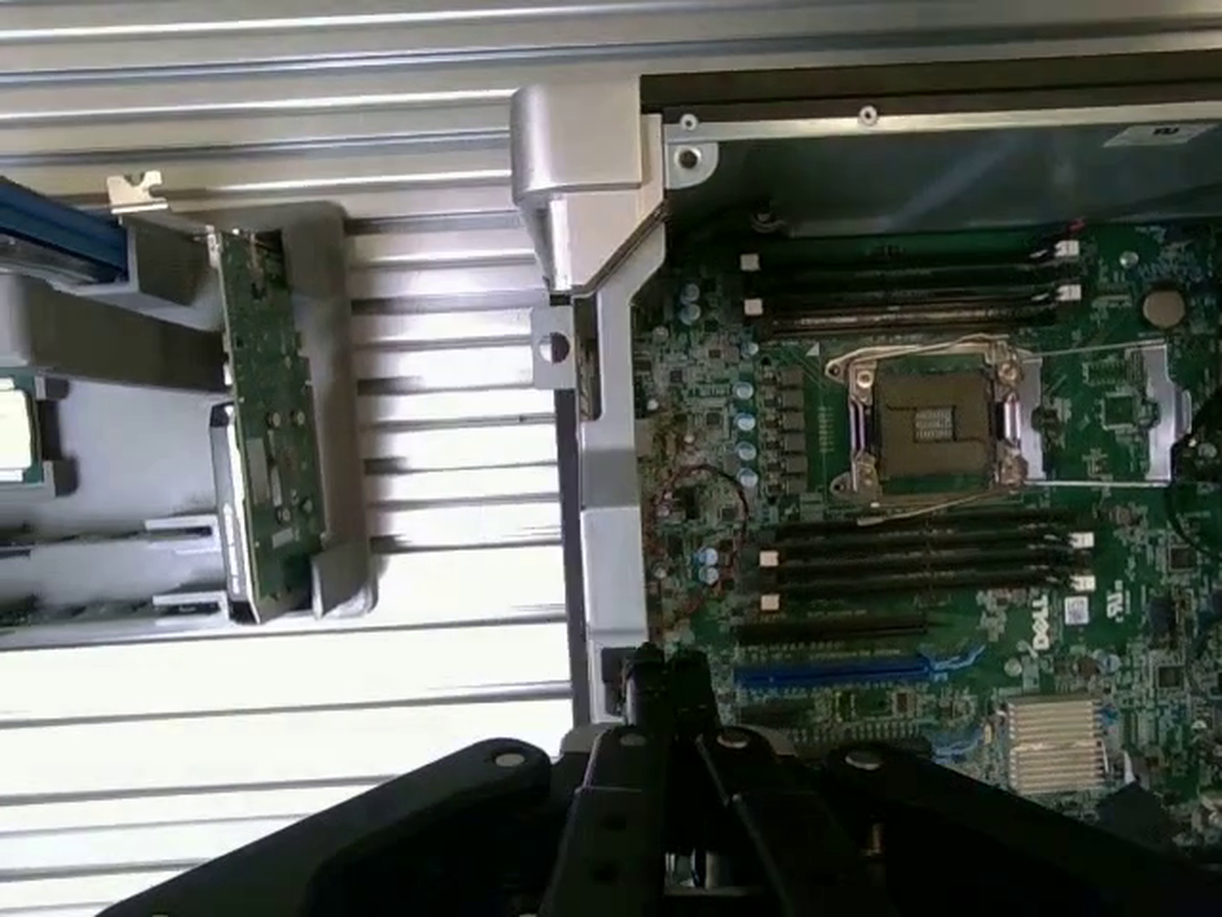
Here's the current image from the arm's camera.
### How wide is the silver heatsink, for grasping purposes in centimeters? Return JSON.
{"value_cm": 4.5}

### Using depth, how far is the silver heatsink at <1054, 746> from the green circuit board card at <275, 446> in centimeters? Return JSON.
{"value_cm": 38.7}

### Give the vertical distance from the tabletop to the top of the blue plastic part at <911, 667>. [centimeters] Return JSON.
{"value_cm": 2.1}

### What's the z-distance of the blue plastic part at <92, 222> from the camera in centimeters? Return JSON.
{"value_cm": 31.2}

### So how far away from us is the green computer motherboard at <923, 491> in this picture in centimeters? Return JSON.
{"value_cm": 35.9}

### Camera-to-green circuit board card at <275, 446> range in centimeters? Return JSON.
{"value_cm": 31.8}

